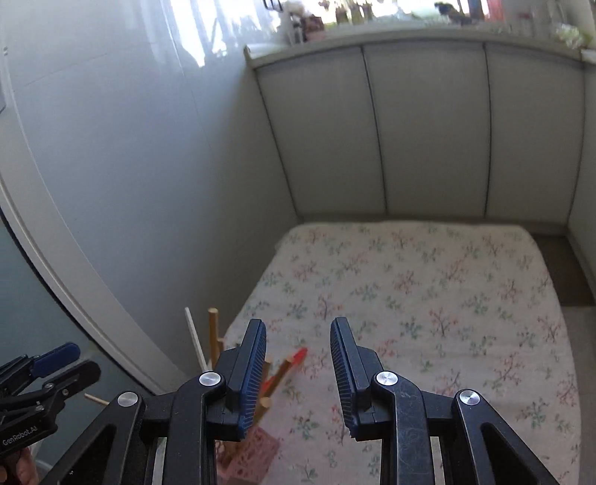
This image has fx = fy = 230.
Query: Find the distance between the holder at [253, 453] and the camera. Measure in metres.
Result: about 0.217 m
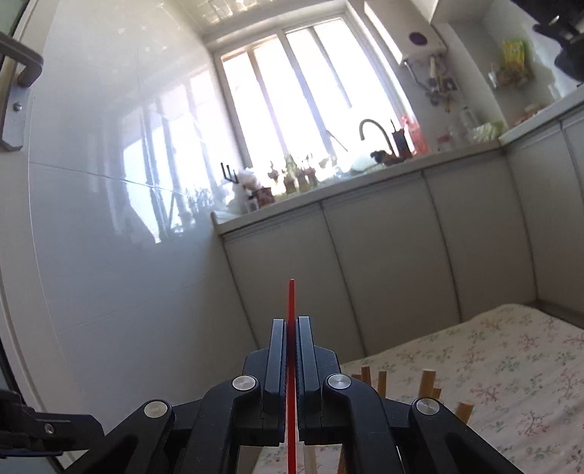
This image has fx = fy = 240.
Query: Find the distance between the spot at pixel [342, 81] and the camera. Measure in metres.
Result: about 1.504 m
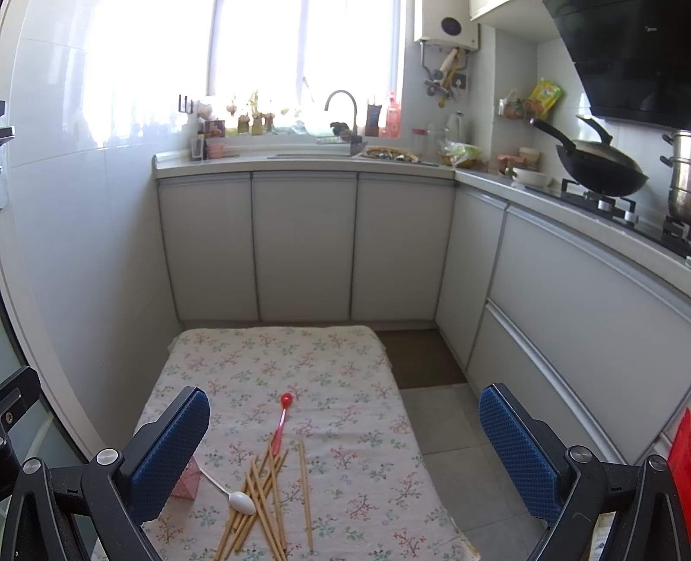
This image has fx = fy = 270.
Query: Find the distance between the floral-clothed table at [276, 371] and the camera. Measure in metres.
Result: about 0.685 m
